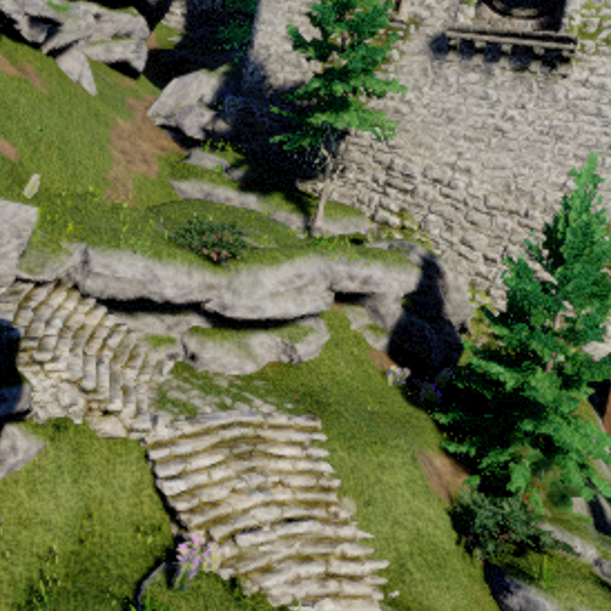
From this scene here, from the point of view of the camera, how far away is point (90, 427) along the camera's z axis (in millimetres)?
13882

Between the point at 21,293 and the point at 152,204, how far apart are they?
28.8 ft

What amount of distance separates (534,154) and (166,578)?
1876cm

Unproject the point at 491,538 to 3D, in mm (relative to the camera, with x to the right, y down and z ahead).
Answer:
(3673, 4577, 16936)

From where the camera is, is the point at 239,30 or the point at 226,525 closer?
the point at 226,525

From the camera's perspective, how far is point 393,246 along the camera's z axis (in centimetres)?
2297

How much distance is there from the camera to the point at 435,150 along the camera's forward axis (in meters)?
26.1

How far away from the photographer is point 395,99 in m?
26.2

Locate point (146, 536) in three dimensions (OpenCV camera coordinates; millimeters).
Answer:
(-2897, 3960, 13444)

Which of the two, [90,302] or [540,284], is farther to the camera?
[540,284]

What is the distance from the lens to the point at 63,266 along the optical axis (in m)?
15.8

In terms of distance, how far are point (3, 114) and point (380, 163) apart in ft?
44.5

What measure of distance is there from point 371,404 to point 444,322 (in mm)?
4582

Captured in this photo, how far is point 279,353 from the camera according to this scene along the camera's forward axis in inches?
755

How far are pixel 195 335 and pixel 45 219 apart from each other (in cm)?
481

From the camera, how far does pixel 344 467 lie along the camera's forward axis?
1623 cm

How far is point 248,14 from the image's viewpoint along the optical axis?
4096 cm

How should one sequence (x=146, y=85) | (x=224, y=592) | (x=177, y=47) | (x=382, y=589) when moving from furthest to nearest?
(x=177, y=47) → (x=146, y=85) → (x=382, y=589) → (x=224, y=592)

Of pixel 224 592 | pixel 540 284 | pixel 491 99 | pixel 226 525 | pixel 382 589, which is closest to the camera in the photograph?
pixel 224 592

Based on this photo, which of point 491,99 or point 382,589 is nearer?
point 382,589

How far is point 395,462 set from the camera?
1682cm

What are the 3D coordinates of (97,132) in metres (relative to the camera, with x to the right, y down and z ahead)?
(-7.24, -5.95, 23.53)

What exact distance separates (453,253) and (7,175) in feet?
50.0
